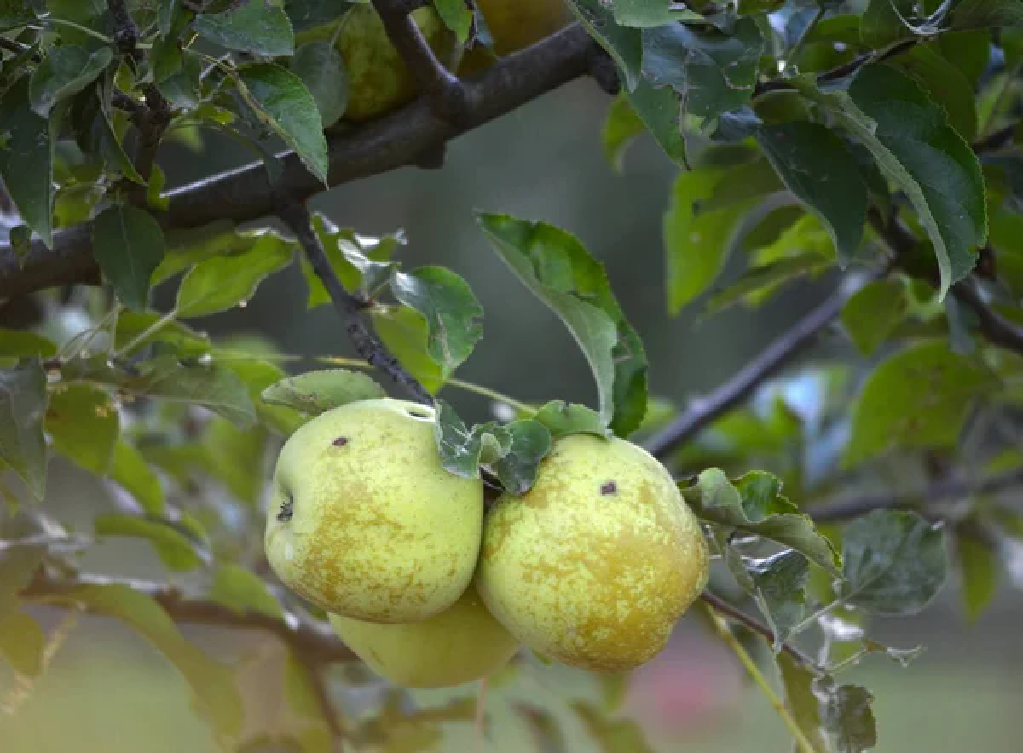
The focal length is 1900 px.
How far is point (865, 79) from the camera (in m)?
0.663
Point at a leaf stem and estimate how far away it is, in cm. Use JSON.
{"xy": [147, 333], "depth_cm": 73.8}
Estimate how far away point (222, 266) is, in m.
0.742
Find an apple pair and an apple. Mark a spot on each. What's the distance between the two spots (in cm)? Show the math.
Apple pair: pixel (474, 563), depth ≈ 60.6 cm
Apple: pixel (594, 556), depth ≈ 59.2 cm
Offset across the image ≈ 3.8 cm
Depth offset = 60.6 - 59.2 = 1.4 cm
Straight-line distance = √(offset across the image² + depth offset²) = √(3.8² + 1.4²) = 4.0 cm
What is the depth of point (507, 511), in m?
0.607
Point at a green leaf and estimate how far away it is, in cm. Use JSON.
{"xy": [921, 162], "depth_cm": 64.3}
